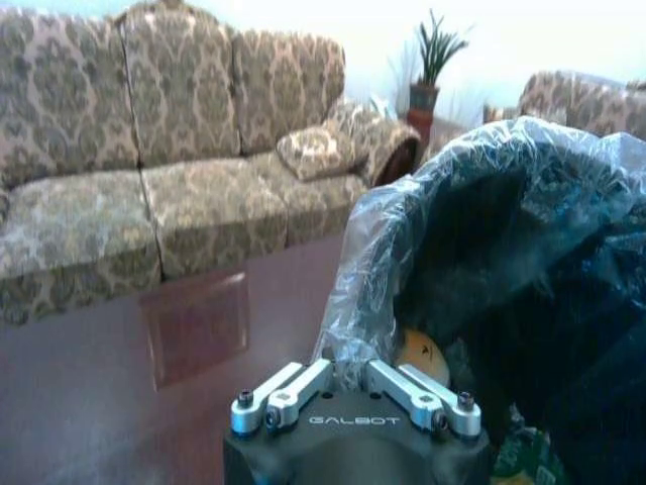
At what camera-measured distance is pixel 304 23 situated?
2.31 metres

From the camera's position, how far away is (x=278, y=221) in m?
1.55

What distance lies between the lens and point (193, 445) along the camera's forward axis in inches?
25.13

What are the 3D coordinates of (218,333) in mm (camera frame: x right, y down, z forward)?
(-283, 174, 857)

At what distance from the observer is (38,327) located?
0.80 m

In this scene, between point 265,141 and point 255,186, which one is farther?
point 265,141

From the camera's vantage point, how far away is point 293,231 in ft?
5.29

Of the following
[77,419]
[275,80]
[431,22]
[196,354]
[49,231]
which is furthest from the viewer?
[431,22]

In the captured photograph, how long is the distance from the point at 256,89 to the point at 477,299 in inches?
74.35

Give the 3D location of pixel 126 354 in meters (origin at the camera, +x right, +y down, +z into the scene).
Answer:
(-0.480, 0.197, 0.784)

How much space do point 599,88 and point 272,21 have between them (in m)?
1.95

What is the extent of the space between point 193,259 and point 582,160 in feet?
4.48

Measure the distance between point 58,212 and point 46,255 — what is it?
219mm

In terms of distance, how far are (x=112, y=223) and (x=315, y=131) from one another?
3.757 ft

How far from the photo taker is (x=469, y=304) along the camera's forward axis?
0.29 meters

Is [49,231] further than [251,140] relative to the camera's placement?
No

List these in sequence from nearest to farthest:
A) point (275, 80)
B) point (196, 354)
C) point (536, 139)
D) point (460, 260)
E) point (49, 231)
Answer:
1. point (536, 139)
2. point (460, 260)
3. point (196, 354)
4. point (49, 231)
5. point (275, 80)

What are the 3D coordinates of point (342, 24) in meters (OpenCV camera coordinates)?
(0.120, -1.244, 2.472)

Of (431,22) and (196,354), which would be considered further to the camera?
(431,22)

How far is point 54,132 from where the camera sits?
4.871 ft

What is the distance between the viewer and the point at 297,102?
207.8 cm

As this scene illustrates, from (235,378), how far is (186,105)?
4.561 feet

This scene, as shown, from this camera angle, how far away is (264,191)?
1655 millimetres
